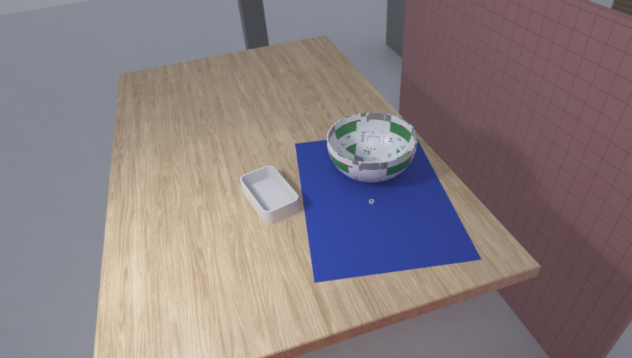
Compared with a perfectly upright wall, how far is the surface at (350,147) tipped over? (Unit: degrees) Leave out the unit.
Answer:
44
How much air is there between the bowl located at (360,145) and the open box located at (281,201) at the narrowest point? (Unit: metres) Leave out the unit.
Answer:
0.10
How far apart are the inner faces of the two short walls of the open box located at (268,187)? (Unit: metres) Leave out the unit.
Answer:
0.13
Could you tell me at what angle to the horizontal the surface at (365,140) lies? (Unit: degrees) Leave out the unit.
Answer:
50
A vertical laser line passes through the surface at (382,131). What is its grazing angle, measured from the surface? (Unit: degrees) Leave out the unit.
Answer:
23
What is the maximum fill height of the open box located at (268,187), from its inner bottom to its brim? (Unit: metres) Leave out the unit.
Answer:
0.03
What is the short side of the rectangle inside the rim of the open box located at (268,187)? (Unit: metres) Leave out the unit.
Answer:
0.07
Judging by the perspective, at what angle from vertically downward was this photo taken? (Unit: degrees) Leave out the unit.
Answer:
51
